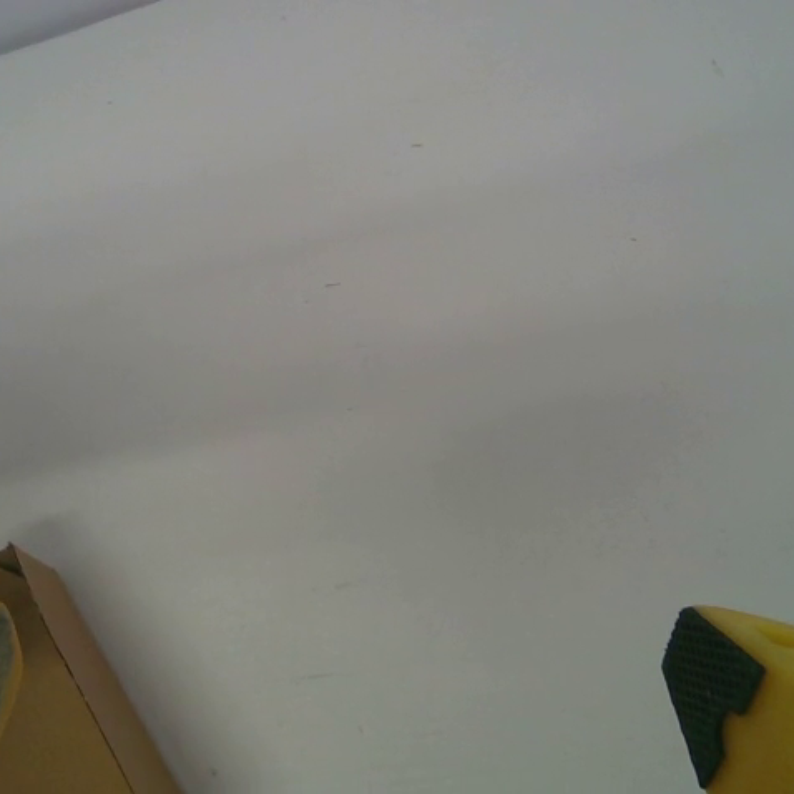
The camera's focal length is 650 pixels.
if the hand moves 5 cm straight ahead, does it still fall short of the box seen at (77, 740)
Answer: Yes.
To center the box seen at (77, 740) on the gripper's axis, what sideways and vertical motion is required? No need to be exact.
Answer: Shift 0.10 m left and 0.16 m down.
